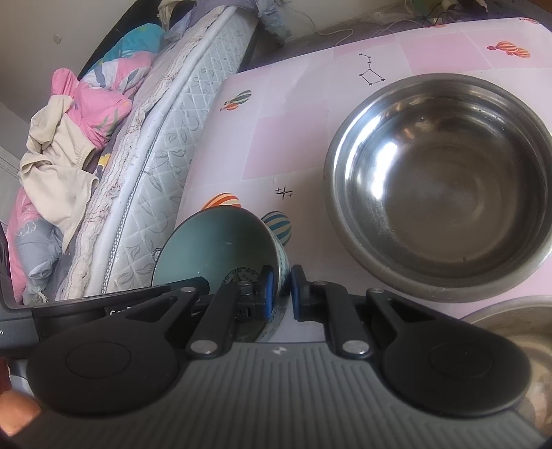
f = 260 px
Which one is deeper in the image, the steel basin at (445,186) or the surface at (168,27)?
=> The surface at (168,27)
Which one is deeper in the image, the surface at (352,305) or the surface at (259,168)?
=> The surface at (259,168)
Which one is deeper in the image, the surface at (269,116) or the surface at (245,314)?
=> The surface at (269,116)
Which one is deeper in the image, the surface at (457,287) or the surface at (82,167)?
=> The surface at (82,167)
What's the straight distance from the steel basin at (445,186) over to the surface at (245,314)?
=> Approx. 16.7 cm
